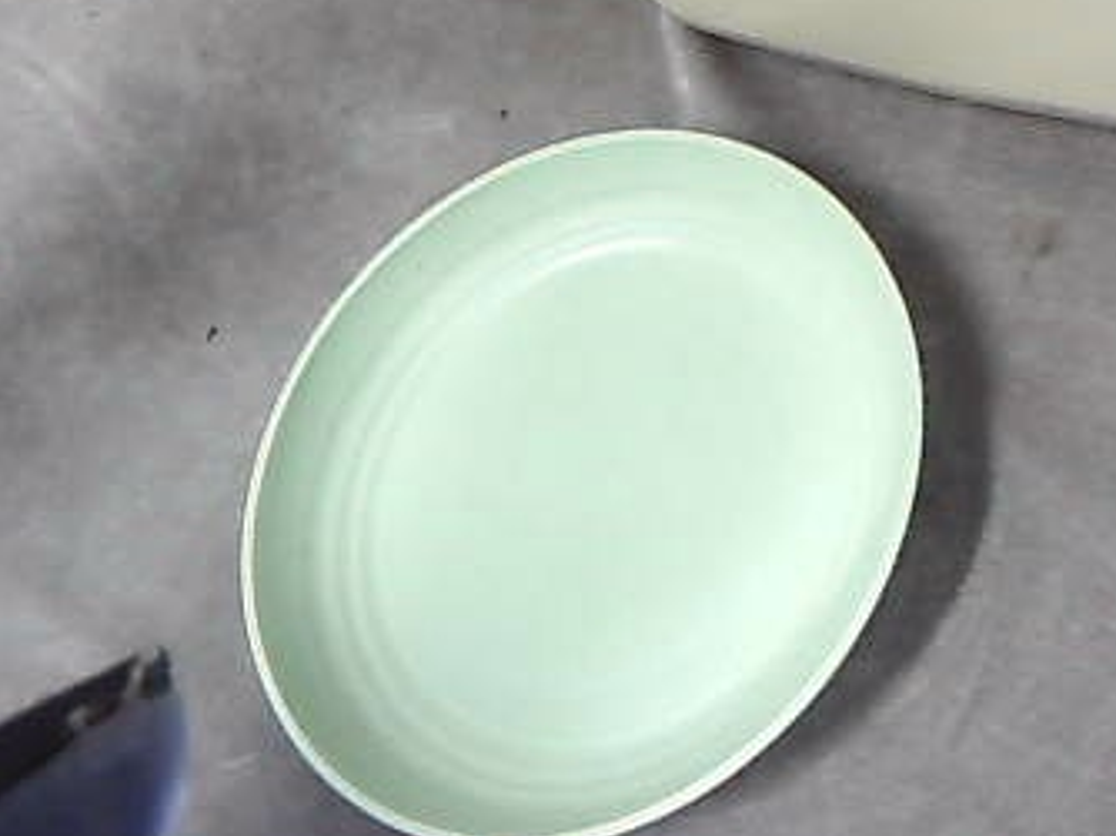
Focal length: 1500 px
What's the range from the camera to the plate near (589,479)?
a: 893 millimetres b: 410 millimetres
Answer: b
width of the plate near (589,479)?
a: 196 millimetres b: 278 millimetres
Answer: a
